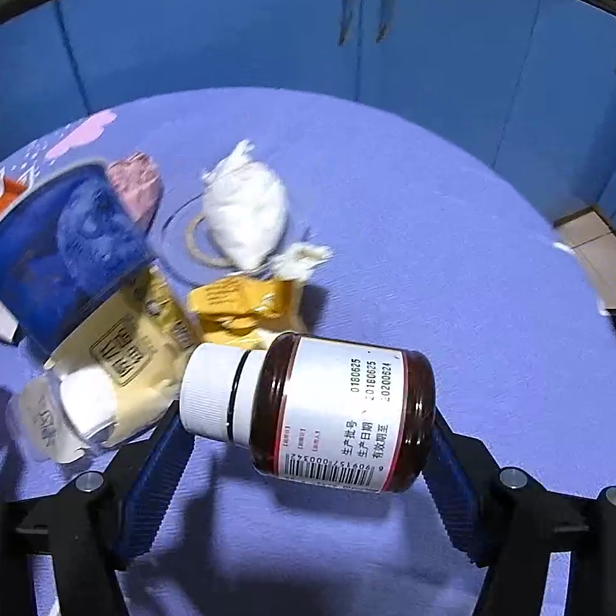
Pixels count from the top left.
**Question:** To grasp the brown bottle, what opening width is needed?
**Answer:** 3.9 centimeters

**Question:** What's the depth to the brown bottle?
**Answer:** 9.1 centimeters

**Question:** distance the white tissue seen at [243, 194] and the brown bottle seen at [320, 411]
**Answer:** 14.5 centimeters

